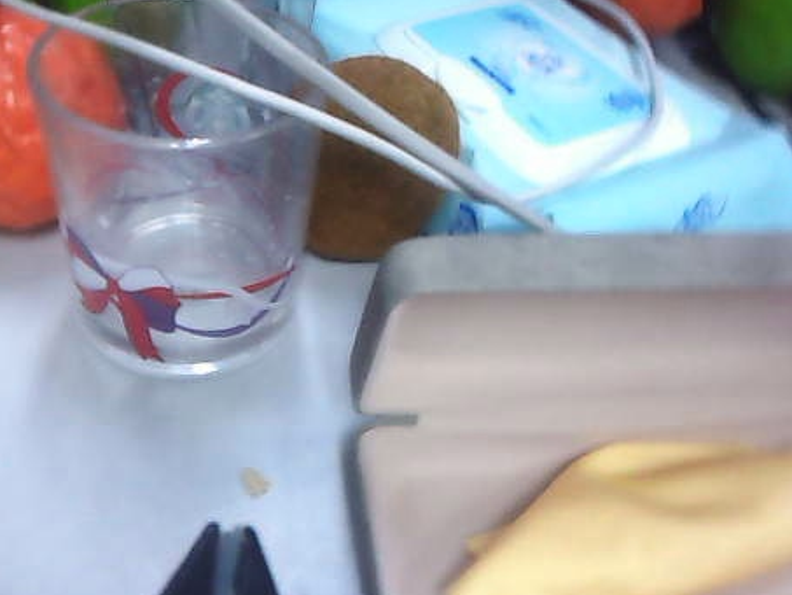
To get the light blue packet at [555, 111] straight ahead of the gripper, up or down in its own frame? The gripper should go down.
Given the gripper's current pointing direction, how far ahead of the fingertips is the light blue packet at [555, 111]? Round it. Around 21 centimetres forward.
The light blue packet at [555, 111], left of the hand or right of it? Hmm, right.
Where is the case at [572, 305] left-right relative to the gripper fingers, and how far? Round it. 7 centimetres to the right, approximately.
